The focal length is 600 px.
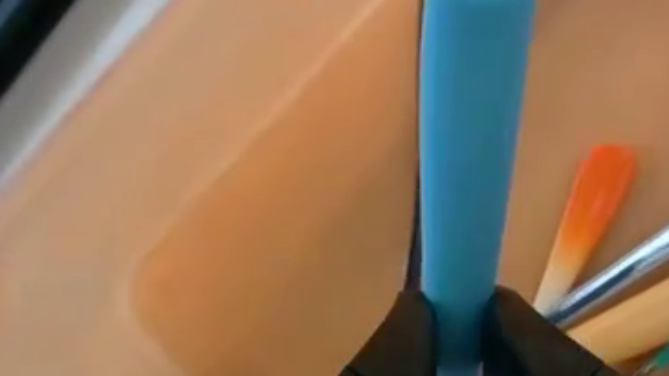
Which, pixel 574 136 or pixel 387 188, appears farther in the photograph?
pixel 387 188

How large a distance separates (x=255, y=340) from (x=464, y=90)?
0.542ft

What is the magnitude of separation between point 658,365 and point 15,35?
26.4 centimetres

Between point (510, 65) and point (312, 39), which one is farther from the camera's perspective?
point (312, 39)

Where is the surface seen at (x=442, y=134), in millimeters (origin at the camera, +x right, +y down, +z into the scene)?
(15, -7, 81)

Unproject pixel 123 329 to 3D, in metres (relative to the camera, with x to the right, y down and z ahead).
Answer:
(-0.080, 0.055, 0.240)

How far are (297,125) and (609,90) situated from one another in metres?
0.108

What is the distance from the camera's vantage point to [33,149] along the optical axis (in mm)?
263

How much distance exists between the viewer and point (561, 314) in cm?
18.2

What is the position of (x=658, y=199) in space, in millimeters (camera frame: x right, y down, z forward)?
(102, 3, 176)

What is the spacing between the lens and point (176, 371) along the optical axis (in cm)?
23.0

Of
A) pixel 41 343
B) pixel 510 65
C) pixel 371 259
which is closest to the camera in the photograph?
pixel 510 65

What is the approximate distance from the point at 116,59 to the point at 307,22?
8.1cm

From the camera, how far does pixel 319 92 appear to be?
22.0 centimetres

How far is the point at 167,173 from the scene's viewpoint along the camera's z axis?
239mm

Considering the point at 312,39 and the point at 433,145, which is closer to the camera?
the point at 433,145

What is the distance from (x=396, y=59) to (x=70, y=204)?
0.471 ft

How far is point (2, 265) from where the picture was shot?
0.263 meters

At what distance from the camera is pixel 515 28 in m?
0.073

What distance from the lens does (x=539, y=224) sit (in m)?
0.189

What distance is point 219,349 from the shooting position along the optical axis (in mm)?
225

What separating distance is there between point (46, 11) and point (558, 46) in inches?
7.74

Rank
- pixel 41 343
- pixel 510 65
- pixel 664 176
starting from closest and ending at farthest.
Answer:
pixel 510 65, pixel 664 176, pixel 41 343
